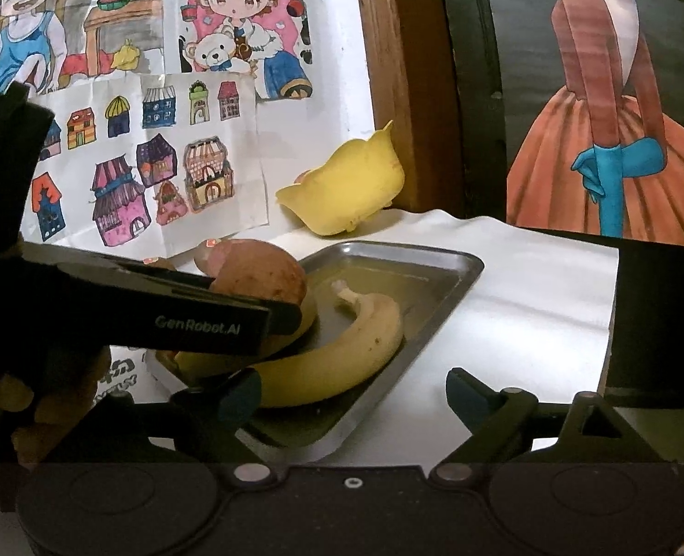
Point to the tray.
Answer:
(455,276)

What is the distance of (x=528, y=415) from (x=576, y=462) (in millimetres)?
25

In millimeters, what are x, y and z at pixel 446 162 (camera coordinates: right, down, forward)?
(221, -248, 686)

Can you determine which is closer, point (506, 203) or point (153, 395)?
point (153, 395)

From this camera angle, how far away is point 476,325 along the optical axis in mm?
259

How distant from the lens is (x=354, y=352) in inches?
8.21

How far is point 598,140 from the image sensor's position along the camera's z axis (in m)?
0.562

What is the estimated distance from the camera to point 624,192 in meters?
0.574

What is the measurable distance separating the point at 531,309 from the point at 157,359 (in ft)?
1.038

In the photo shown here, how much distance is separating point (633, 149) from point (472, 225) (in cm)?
50.6

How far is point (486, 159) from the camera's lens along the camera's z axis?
0.715m

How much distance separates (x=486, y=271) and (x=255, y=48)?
1.601ft

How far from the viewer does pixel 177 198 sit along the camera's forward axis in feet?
1.403

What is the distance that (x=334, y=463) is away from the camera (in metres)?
0.163

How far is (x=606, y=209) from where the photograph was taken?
61.4 cm

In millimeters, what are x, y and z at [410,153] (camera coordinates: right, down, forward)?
(124, -228, 592)

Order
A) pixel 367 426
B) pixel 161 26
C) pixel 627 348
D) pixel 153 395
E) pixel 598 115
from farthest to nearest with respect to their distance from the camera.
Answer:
1. pixel 627 348
2. pixel 598 115
3. pixel 161 26
4. pixel 153 395
5. pixel 367 426

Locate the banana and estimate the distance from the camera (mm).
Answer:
(345, 355), 207 mm

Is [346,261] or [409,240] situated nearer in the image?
[346,261]
